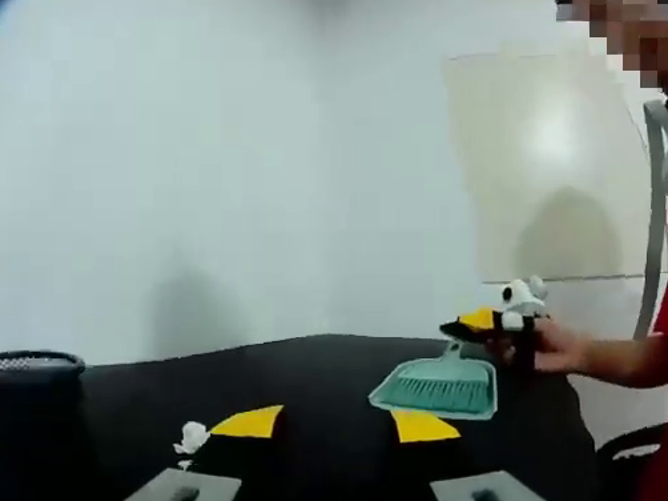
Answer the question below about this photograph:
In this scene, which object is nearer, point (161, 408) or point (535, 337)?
point (161, 408)

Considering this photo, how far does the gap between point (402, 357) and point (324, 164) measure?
0.76 m

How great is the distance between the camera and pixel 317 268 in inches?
38.05

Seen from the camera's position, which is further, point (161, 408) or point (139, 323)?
point (139, 323)

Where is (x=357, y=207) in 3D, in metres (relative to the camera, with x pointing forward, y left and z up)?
(0.927, -0.077, 0.144)

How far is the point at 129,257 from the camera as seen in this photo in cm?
49.4

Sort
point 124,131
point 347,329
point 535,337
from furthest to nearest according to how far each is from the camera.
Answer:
point 347,329
point 124,131
point 535,337

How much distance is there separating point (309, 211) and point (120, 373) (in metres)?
0.75

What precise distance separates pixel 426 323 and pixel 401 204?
1.171ft

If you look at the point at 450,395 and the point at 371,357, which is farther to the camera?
the point at 371,357

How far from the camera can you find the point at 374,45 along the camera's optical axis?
95.3cm

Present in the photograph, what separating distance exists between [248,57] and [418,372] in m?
1.01

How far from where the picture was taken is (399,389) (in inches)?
12.57

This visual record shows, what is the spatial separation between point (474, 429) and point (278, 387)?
0.903ft

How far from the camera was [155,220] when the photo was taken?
1.796ft

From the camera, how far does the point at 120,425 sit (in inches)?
7.29

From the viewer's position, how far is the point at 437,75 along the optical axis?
2.554 feet

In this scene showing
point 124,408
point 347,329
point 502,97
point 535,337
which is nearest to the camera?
point 124,408

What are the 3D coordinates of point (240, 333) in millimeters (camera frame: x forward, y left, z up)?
(705, 254, -219)

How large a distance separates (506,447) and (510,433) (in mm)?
26

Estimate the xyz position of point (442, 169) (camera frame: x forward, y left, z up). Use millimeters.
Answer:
(758, -313, 241)

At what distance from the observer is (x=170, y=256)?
1.885 ft

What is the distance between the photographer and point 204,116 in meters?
0.65
